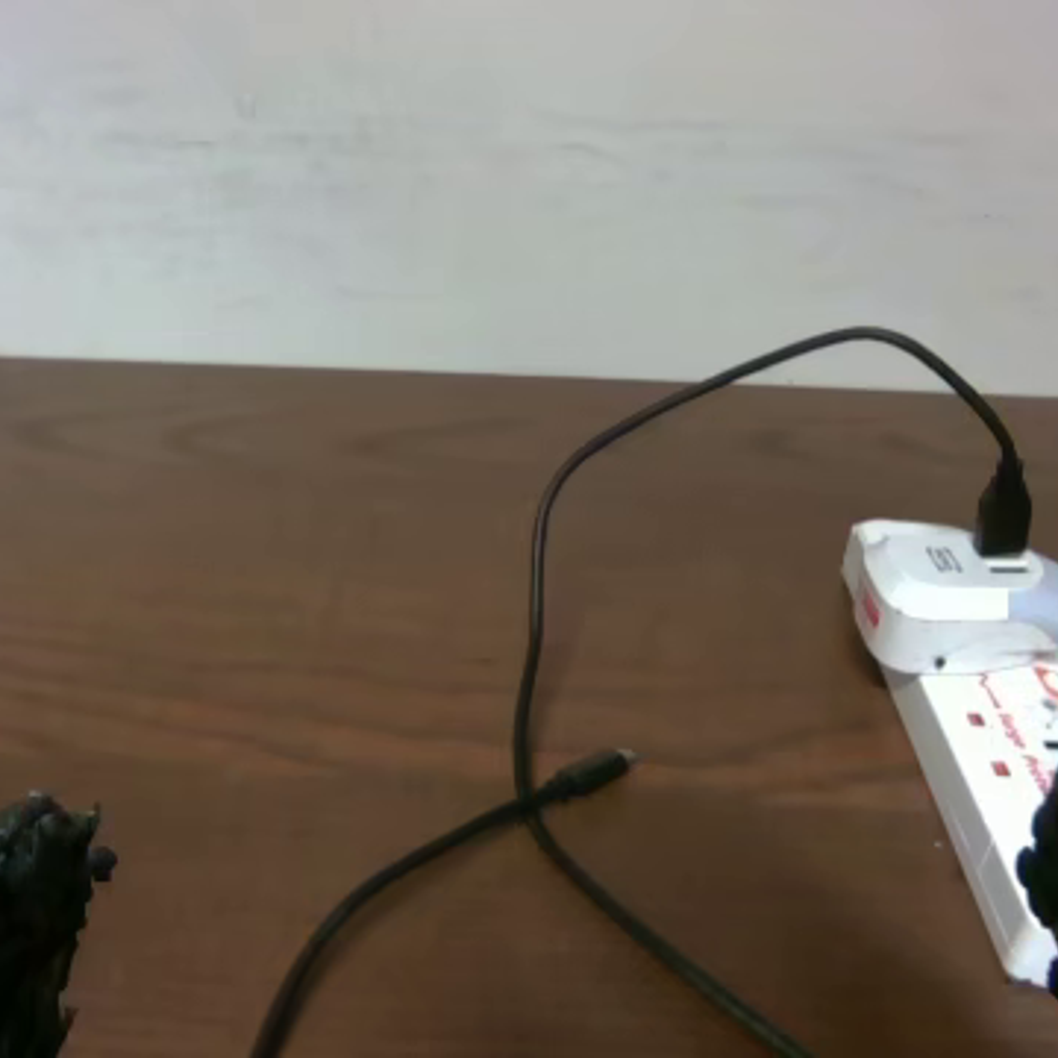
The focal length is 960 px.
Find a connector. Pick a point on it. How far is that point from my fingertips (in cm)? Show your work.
Where the fingertips would meet: at (527, 874), depth ≈ 9.5 cm
Connector: at (1003, 512), depth ≈ 32.8 cm
Ahead = object depth - fingertip depth = 32.8 - 9.5 = 23.3 cm
Right of the fingertips ≈ 16.4 cm
Down from the fingertips ≈ -3.9 cm
Total distance = √(ahead² + right² + down²) = √(23.3² + 16.4² + (-3.9)²) = 28.8 cm
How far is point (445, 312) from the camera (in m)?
0.590
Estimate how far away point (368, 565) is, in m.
0.425
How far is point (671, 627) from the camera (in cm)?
39.0
